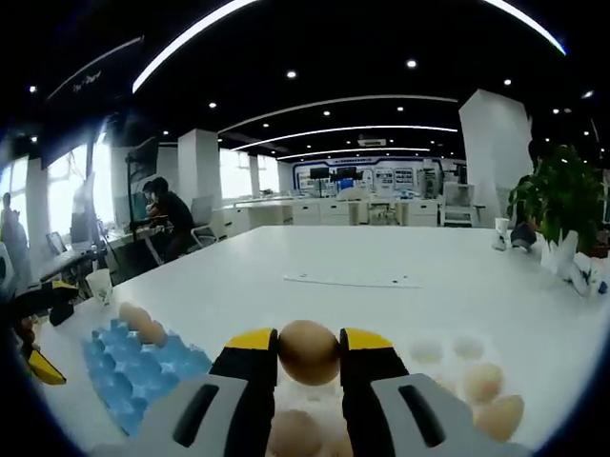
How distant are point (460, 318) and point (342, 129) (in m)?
5.575

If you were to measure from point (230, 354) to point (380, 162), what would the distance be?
628.3 cm

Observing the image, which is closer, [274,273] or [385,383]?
[385,383]

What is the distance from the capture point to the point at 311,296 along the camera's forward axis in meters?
0.365

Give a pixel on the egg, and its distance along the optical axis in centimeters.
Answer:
(308, 350), 9.2 centimeters

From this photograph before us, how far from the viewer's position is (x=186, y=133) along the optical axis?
139.28 inches

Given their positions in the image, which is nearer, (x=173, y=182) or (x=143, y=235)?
(x=143, y=235)

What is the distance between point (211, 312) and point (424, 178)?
11.086ft

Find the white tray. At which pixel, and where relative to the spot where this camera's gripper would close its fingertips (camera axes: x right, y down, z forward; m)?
(447,362), offset (0.135, 0.078, 0.015)

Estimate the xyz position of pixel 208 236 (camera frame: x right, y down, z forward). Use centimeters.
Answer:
(-111.4, 0.5, 204.9)

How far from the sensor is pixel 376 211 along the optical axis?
578.6 cm

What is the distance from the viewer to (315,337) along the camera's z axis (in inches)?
3.80

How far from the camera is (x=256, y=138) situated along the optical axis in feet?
17.693

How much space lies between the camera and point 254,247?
28.15 inches

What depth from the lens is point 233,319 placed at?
29.8 cm

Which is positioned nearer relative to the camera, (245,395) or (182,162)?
(245,395)

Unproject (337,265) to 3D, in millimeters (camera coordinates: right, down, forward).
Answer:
(75, 73, 501)

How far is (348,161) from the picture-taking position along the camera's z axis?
18.873 ft

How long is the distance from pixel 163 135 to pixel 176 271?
492.6 centimetres

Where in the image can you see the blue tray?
(132,367)
